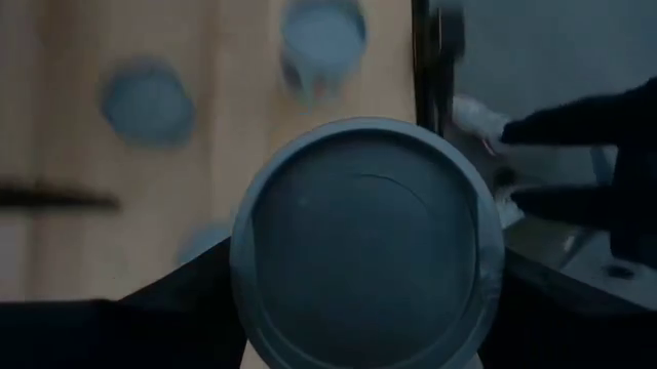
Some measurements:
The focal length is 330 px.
Report the depth value at the red-and-white-labelled can at (364, 241). Depth: 3.7 in.
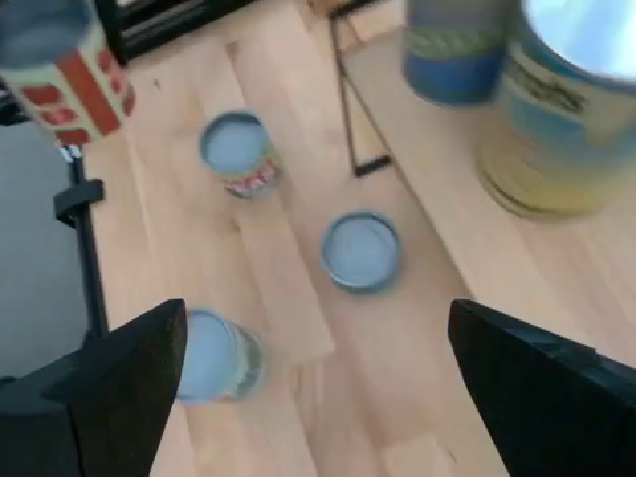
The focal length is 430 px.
Report the depth value at the spot at (163, 358). Depth: 3.4 in.
